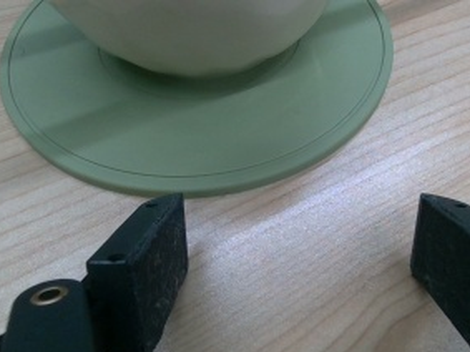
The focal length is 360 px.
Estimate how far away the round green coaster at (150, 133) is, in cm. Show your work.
True size ≈ 14.2 cm
Edges: (2, 97), (381, 97)
Size in the image = 381 - 2 = 379 px
Distance = focal length · true size / size in the image = 360 · 14.2 / 379 = 13.5 cm
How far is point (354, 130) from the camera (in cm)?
12.8
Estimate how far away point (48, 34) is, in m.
0.152
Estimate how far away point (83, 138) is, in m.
0.125
